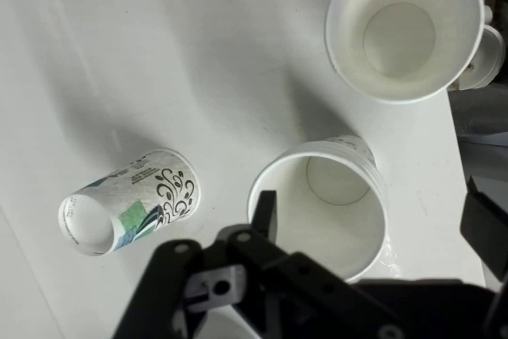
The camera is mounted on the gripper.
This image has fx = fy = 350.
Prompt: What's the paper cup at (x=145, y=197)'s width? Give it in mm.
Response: 67

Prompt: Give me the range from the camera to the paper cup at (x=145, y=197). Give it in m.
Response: 0.324

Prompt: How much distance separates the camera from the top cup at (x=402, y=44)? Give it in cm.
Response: 30.0

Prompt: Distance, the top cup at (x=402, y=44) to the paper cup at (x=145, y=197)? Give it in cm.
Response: 27.2

